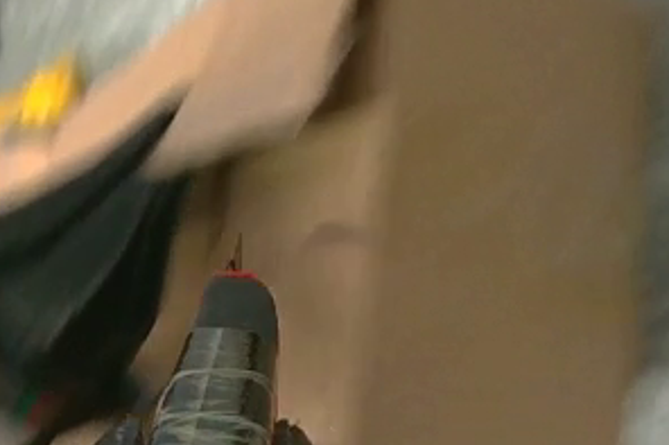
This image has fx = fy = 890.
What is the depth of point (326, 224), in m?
0.237
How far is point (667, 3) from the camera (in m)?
0.276
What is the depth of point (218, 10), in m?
0.282
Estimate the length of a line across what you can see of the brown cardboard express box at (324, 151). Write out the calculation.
True size ≈ 19.5 cm
Endpoints: (141, 56), (638, 314)
Size in the image = √((638 - 141)² + (314 - 56)²) = 560 px
